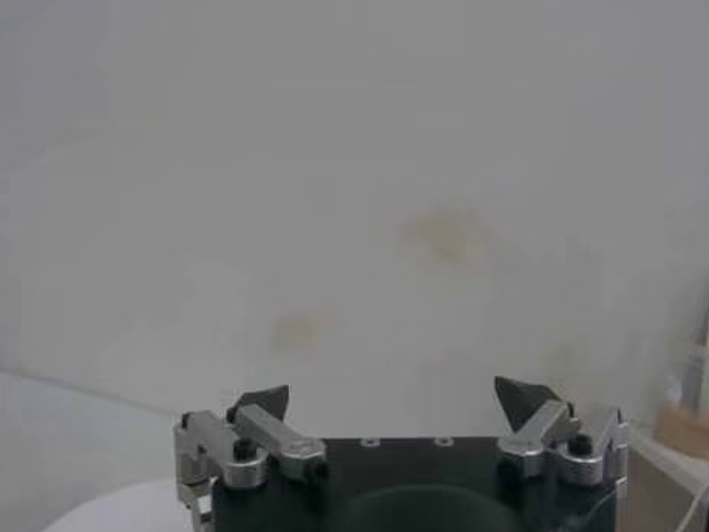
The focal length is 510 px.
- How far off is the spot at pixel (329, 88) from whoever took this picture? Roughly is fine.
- Depth: 60 centimeters.
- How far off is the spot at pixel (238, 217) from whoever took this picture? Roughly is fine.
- Depth: 62 centimeters.
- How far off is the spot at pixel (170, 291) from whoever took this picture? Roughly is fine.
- Depth: 64 centimeters.
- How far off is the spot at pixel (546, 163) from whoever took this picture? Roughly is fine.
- Depth: 60 centimeters.
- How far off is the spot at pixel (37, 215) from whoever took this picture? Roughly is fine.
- Depth: 63 centimeters.
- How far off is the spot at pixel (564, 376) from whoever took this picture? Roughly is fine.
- Depth: 64 centimeters.
